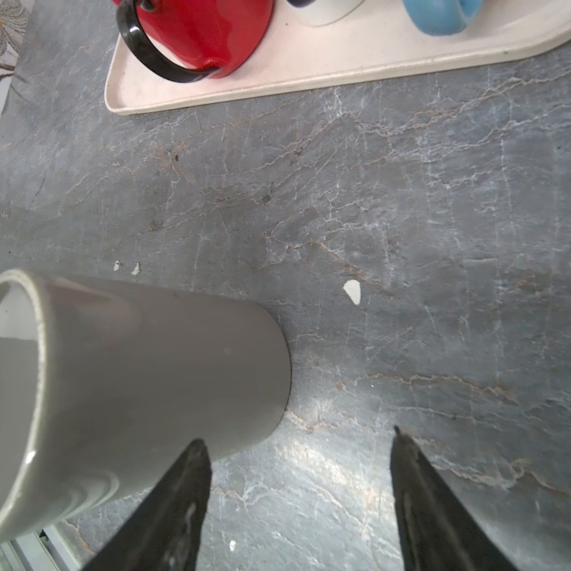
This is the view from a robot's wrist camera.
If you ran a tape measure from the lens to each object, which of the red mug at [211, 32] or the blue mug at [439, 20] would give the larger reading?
the red mug
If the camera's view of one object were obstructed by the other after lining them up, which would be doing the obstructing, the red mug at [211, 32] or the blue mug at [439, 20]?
the blue mug
